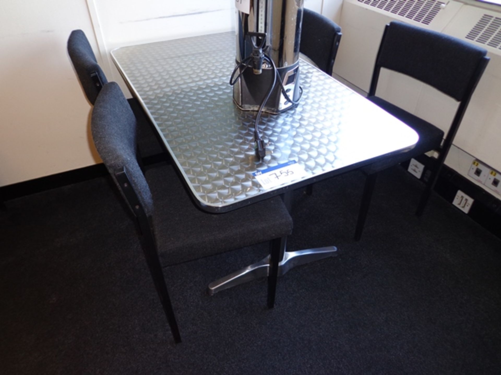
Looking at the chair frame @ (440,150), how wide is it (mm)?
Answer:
373 mm.
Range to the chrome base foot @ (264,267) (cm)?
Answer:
185.6 cm.
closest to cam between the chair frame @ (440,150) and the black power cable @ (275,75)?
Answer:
The black power cable.
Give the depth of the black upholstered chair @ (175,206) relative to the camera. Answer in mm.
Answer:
1550 mm.
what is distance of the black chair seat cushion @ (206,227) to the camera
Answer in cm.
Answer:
148.0 cm.
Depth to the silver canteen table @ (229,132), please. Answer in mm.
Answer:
1476 mm.
